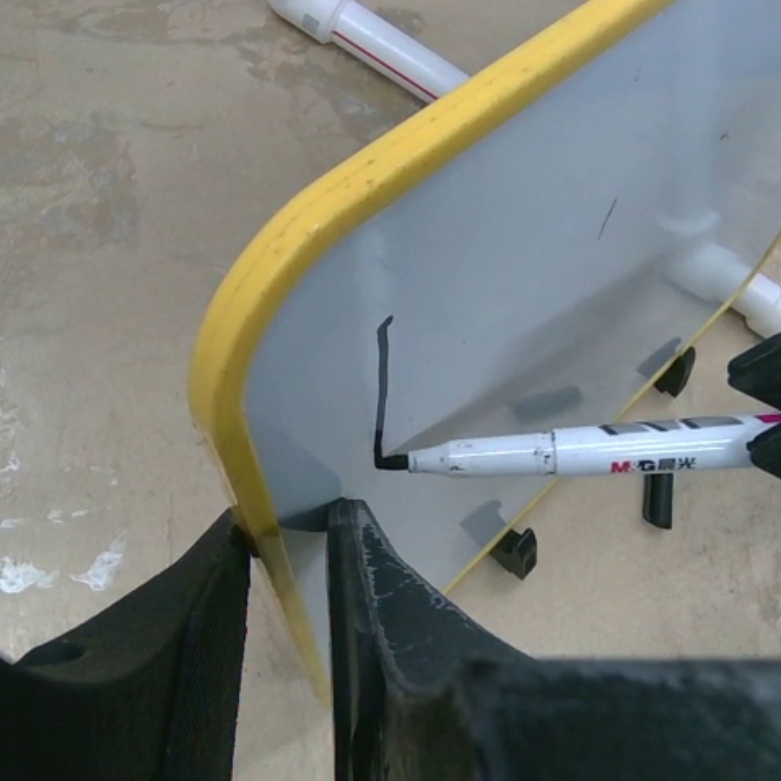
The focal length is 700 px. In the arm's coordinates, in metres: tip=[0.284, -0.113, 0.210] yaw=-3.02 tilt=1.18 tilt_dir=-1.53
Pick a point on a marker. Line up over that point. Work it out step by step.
Marker: at (689, 443)
Where the gripper would land: (300, 511)
Error right in the picture ≈ 0.064 m
Error up in the picture ≈ 0.008 m
Picture right, in the arm's axes = (cos(yaw), sin(yaw)) = (cos(-3.02), sin(-3.02)) = (-0.993, -0.121)
Picture up, in the arm's axes = (-sin(yaw), cos(yaw)) = (0.121, -0.993)
Move = error right × picture right + error up × picture up = 0.064 × (-0.993, -0.121) + 0.008 × (0.121, -0.993) = (-0.063, -0.016) m
New position = tip + move = (0.284, -0.113) + (-0.063, -0.016) = (0.221, -0.129) m
Distance to move = √((-0.063)² + (-0.016)²) = 0.065 m
Lined up before moving (within 0.02 m)? 0.065 ≥ 0.02, so no
